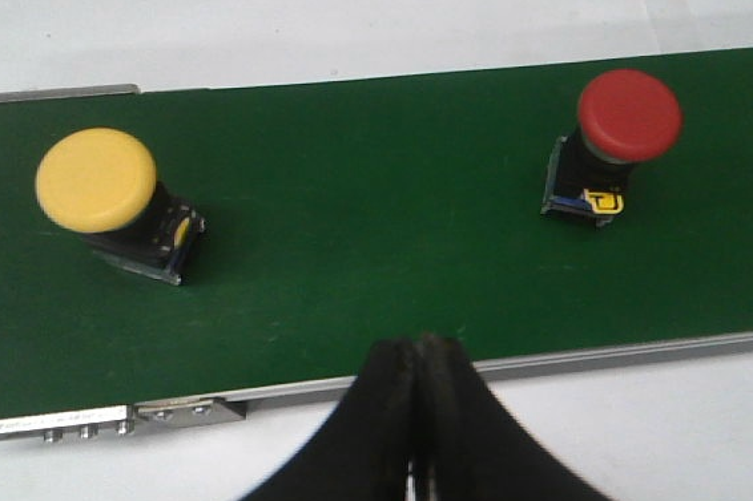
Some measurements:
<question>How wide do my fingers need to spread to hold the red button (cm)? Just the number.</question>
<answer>3.8</answer>
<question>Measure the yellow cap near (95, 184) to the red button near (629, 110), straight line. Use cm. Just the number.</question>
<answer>19.1</answer>
